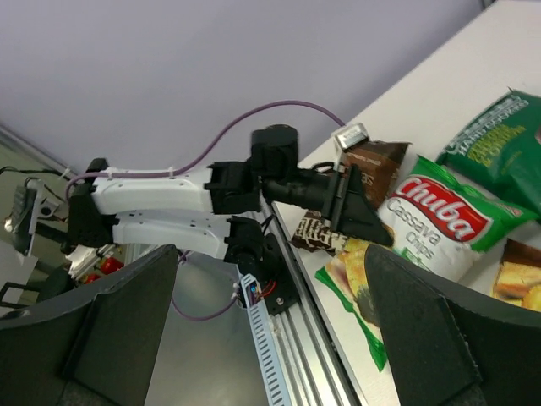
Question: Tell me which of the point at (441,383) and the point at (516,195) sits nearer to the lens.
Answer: point at (441,383)

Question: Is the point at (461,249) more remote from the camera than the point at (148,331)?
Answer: yes

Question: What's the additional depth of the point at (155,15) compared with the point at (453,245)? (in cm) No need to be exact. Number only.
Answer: 23

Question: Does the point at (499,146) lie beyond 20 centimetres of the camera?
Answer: yes

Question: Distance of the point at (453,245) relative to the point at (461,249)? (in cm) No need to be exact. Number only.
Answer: 1

